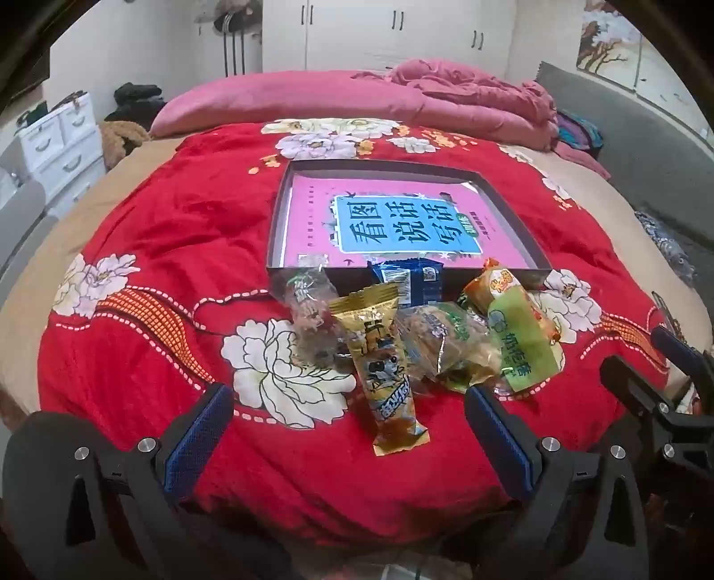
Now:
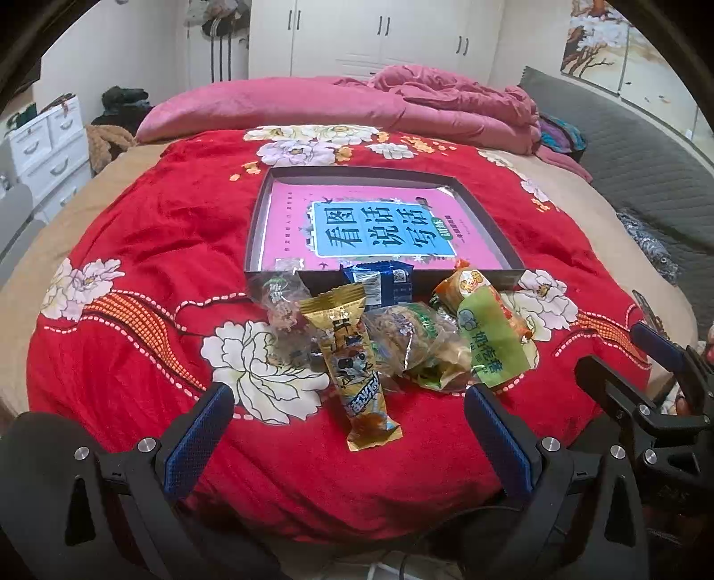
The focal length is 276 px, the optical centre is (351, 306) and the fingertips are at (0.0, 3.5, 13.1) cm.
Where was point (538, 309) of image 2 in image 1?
[563, 310]
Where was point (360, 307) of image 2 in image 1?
[393, 307]
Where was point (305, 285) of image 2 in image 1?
[332, 283]
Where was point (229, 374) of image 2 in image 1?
[251, 376]
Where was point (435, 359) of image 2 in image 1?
[464, 361]
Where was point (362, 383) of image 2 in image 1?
[393, 387]
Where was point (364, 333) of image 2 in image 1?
[396, 334]
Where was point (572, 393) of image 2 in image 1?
[596, 395]
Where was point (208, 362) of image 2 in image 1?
[228, 363]
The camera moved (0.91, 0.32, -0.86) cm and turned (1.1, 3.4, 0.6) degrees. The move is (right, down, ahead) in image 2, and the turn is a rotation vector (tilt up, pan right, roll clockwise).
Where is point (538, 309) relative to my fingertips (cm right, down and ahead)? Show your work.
In image 1: (563, 310)
Lens distortion: too large to triangulate
Estimated depth ≈ 26.9 cm
Right of the camera ≈ 21.8 cm
Down from the camera ≈ 0.4 cm
Offset = (right, down, depth) - fingertips = (21.8, 0.4, 26.9) - (0.0, 3.5, 13.1) = (21.8, -3.1, 13.8) cm
Between the fingers? no
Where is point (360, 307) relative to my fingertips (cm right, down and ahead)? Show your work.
In image 1: (393, 307)
Lens distortion: small
Without the rotation = (393, 307) rotated by (-1.1, -3.4, -0.6) degrees = (376, 312)
Shift in x = 376 - 360 = 16 px
Pixels from centre = 376 - 351 = 25 px
Depth = (focal length · move right - pixels from centre · move ahead) / shift = (276 · 0.91 - 25 · (-0.86)) / 16 = (251.16 - (-21.5)) / 16 = 272.66 / 16 = 17.0 cm
Right of the camera = (x - centre x) · depth / focal length = (360 - 351) · 17.0 / 276 = 0.6 cm
Down from the camera = (y - centre y) · depth / focal length = (307 - 306) · 17.0 / 276 = 0.1 cm
Offset = (right, down, depth) - fingertips = (0.6, 0.1, 17.0) - (0.0, 3.5, 13.1) = (0.6, -3.4, 3.9) cm
Between the fingers? no
